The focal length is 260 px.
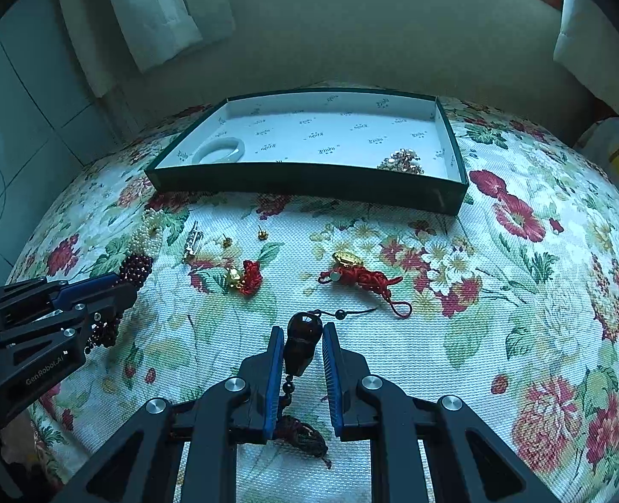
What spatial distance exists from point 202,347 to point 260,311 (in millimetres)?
47

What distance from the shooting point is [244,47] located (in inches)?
18.62

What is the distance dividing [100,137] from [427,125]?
0.893 metres

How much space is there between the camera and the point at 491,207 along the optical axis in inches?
7.94

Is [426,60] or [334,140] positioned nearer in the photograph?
[334,140]

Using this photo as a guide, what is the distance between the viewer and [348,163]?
0.257 metres

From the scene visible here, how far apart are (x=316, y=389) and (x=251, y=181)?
0.185 meters

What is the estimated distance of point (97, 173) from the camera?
1.322 feet

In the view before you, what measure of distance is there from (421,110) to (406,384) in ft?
1.144

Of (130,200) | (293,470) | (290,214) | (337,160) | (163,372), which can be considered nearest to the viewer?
(293,470)

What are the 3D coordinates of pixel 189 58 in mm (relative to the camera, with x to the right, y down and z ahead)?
(-303, -508, 491)

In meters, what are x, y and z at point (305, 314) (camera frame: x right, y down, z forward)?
(-0.002, 0.030, 0.126)

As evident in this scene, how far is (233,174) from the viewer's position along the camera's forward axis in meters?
0.233

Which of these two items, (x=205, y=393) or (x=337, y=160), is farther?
(x=337, y=160)

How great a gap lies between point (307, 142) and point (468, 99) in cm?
43.5

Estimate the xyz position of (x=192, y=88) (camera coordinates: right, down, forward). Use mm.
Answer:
(-310, -447, 559)

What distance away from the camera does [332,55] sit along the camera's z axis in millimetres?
475

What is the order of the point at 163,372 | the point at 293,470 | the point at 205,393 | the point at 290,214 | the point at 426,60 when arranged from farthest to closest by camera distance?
the point at 426,60, the point at 290,214, the point at 163,372, the point at 293,470, the point at 205,393

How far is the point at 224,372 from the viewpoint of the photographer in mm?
145

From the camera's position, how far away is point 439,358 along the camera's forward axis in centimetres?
13.4

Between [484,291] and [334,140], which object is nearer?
[484,291]

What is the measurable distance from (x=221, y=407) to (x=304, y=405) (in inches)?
3.14

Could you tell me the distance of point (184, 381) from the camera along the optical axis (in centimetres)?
14.2
